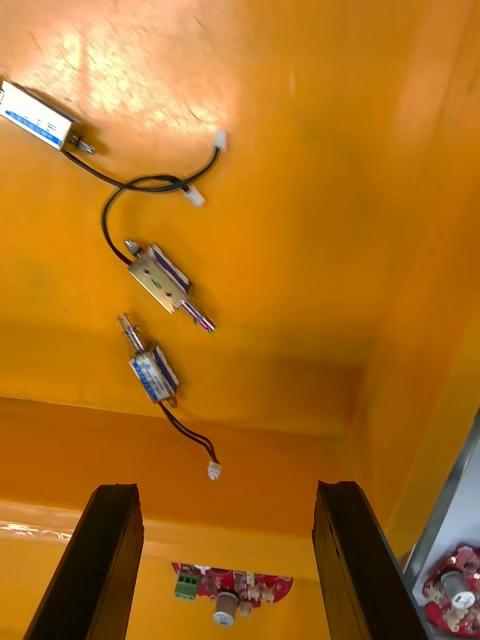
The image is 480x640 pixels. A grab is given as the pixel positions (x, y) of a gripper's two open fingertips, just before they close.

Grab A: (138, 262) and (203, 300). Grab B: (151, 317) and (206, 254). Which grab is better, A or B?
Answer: B

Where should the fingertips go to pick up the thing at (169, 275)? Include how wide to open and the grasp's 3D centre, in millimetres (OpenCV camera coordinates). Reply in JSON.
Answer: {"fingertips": [[149, 306], [195, 255]], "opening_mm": 38, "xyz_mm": [-30, -14, 198]}

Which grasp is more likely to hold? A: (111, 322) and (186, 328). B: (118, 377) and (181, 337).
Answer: B

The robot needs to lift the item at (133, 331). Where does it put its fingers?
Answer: [[121, 369], [175, 342]]

